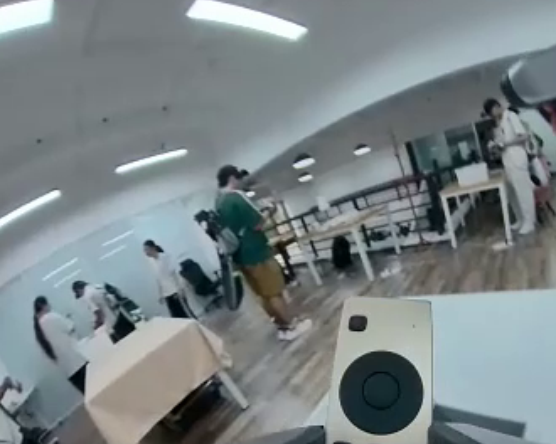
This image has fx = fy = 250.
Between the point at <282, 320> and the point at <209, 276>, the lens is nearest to the point at <282, 320>.
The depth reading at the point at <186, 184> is 595 centimetres.
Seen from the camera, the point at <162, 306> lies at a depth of 503 centimetres.
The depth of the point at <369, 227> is 413 centimetres.
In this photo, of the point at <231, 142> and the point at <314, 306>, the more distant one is the point at <231, 142>.
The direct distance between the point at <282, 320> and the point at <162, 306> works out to 360 centimetres.
